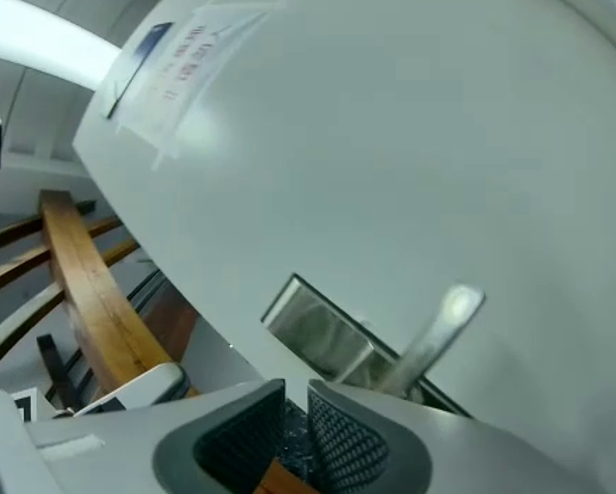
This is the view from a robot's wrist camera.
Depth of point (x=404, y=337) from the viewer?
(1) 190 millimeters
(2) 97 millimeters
(1)
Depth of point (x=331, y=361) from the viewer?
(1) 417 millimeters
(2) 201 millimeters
(2)
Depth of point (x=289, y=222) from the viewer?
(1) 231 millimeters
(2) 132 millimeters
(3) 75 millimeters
(1)
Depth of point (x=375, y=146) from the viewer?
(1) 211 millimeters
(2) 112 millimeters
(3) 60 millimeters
(1)
